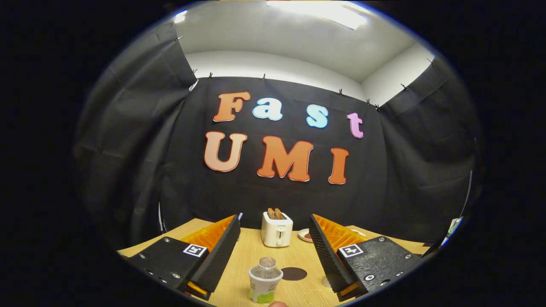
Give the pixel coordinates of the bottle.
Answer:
[265,280]

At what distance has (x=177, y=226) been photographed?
650 mm

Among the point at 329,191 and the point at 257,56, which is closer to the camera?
the point at 329,191

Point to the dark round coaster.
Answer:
[294, 273]

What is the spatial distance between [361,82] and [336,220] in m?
3.286

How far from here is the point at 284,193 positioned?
2.752 feet

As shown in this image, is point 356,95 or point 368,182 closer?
point 368,182

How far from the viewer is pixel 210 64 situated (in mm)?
1647

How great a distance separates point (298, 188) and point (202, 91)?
47.65 inches

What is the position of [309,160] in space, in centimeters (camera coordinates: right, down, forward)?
(21.4, 1.5, 91.5)

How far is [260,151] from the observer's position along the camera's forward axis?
88.4 cm

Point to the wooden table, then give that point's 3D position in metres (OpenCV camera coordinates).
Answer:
(251, 256), at (-0.095, 0.416, 0.393)

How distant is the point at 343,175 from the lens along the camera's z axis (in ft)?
3.067

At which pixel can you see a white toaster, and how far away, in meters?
[276, 229], 0.492 meters

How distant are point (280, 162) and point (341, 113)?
785 millimetres

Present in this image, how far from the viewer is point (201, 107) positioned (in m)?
0.923

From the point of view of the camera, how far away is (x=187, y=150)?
0.815 meters

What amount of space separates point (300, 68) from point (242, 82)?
60.41 inches

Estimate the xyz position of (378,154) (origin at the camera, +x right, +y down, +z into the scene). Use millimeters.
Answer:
(943, -47, 1049)

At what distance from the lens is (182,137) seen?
81.6 cm

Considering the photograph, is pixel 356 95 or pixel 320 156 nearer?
pixel 320 156
